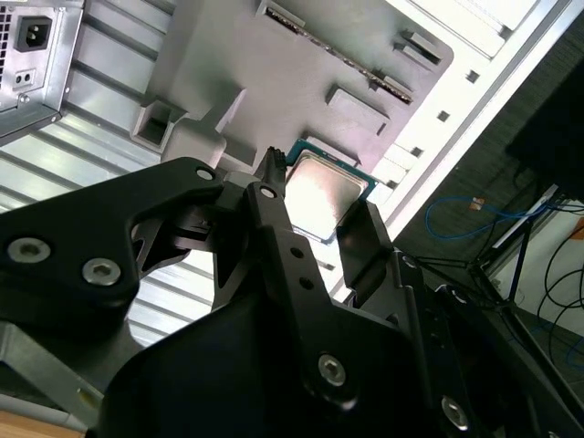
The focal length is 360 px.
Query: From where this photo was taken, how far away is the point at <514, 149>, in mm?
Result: 1216
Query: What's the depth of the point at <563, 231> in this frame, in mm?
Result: 1228
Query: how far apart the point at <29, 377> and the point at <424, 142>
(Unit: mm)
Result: 347
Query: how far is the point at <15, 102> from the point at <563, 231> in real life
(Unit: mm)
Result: 1500
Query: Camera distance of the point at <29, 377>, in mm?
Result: 66
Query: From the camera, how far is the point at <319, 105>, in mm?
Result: 322
